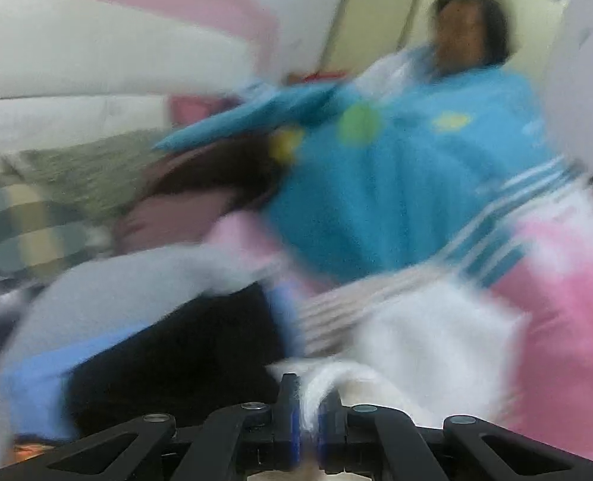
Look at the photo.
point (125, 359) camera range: 0.9 feet
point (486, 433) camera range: 0.3 feet
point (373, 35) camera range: 6.1 feet
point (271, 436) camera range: 0.3 feet
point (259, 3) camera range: 4.2 feet
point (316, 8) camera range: 5.4 feet
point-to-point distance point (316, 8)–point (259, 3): 1.5 feet
